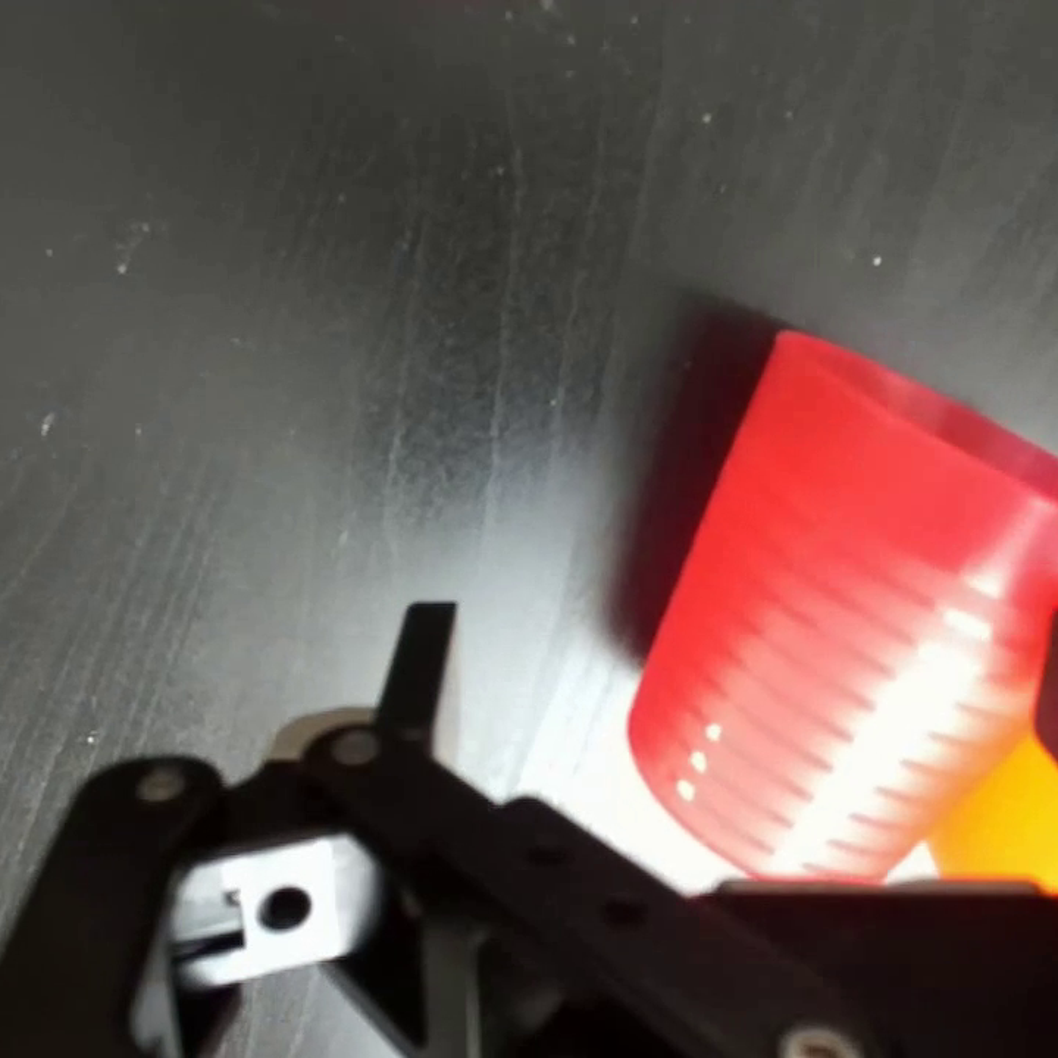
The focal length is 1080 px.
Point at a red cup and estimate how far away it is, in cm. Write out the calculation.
Position in the image: (904, 538)
Opposite edges: (692, 544), (1022, 734)
Apparent span = √((1022 - 692)² + (734 - 544)²) = 381 px
Real span ≈ 6.2 cm
Depth = focal length · real span / apparent span = 1080 · 6.2 / 381 = 17.6 cm
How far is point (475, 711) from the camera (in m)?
0.240
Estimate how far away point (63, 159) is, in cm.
20.5
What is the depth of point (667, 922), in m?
0.083
